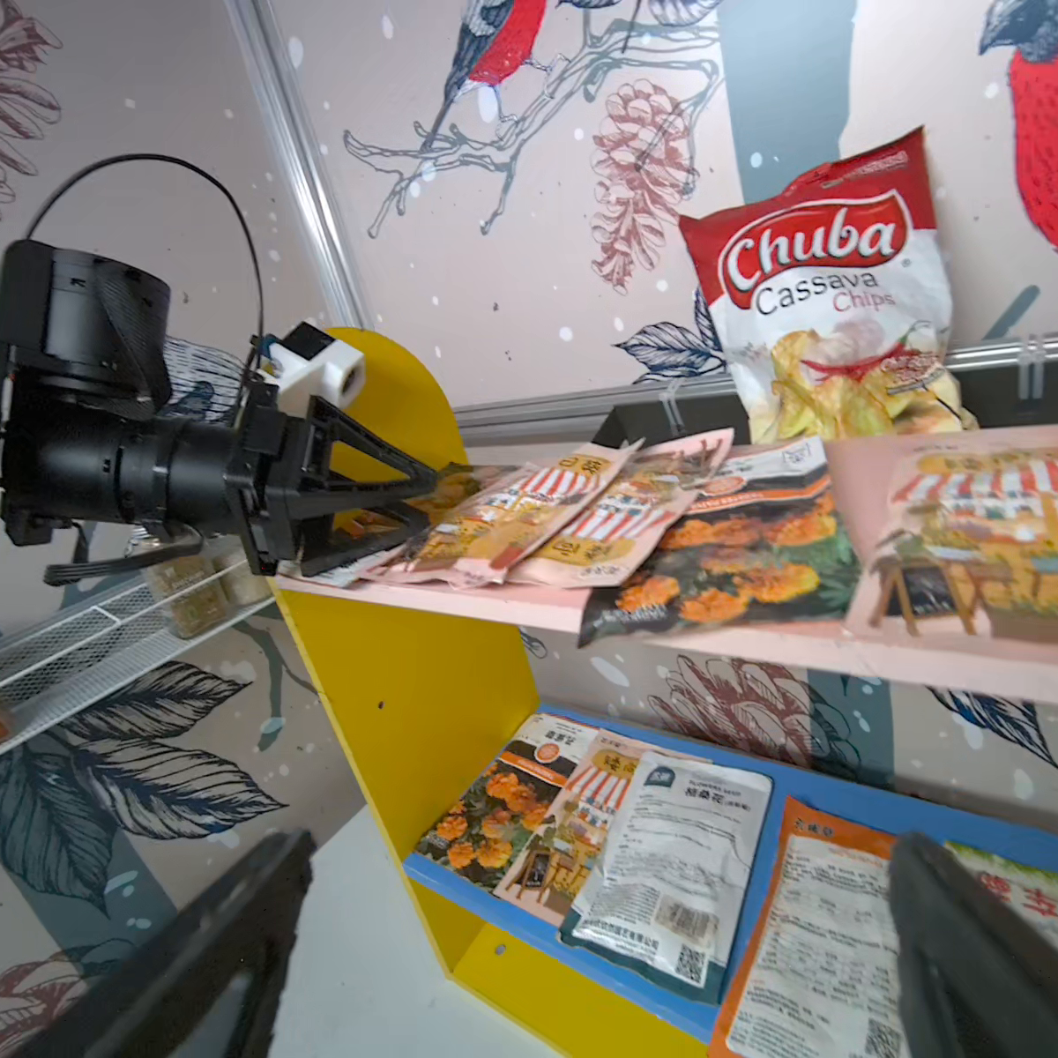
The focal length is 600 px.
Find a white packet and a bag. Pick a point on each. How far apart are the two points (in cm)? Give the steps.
White packet: pixel (659, 901), depth ≈ 40.4 cm
Bag: pixel (818, 266), depth ≈ 42.5 cm
Difference in the image plane ≈ 42.7 cm
Depth difference = 42.5 − 40.4 = 2.1 cm
Straight-line distance = √(difference in the image plane² + depth difference²) = √(42.7² + 2.1²) = 42.8 cm
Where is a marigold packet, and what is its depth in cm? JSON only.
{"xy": [595, 553], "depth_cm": 29.4}
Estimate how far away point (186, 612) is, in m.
0.574
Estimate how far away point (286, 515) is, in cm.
30.9
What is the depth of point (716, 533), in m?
0.285
